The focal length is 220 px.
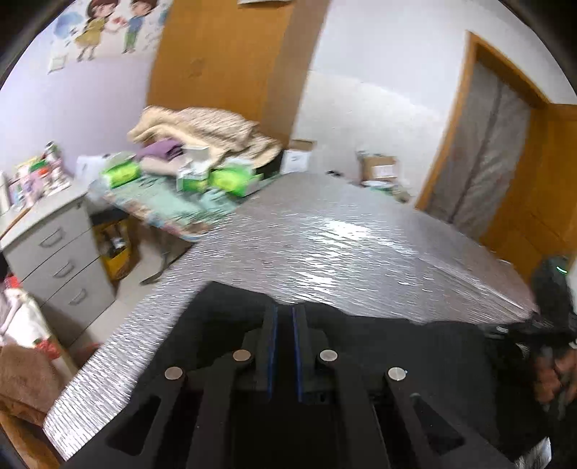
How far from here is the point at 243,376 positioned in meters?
0.067

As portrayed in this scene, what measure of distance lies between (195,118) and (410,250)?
789 millimetres

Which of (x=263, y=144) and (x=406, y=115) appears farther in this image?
(x=406, y=115)

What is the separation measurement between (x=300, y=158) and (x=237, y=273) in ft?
4.114

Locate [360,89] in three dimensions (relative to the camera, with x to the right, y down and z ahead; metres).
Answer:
(0.462, -1.021, 1.044)

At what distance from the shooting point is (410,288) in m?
0.259

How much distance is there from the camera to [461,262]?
37.2cm

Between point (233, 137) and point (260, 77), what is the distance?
392mm

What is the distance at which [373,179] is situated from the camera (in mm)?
1175

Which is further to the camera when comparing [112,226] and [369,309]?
[112,226]

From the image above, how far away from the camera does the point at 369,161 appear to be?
117.6 centimetres

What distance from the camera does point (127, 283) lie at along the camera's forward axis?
917 mm

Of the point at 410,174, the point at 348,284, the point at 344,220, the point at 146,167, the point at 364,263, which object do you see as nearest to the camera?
the point at 348,284

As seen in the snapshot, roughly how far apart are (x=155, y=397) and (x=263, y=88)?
1.038 m

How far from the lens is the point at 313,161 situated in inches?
55.28

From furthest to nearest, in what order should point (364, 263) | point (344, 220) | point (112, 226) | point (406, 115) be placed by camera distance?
point (406, 115)
point (112, 226)
point (344, 220)
point (364, 263)

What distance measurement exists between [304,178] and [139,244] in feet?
3.725

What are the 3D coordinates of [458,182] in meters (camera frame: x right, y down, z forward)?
(1.349, -0.561, 1.286)

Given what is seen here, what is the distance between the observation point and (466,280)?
31.6 centimetres

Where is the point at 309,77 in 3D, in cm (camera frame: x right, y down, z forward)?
(14.8, -114.2, 109.9)

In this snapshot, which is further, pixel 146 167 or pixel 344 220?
pixel 146 167

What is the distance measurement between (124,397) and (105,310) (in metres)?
1.008

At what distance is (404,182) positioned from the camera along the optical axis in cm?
125.4
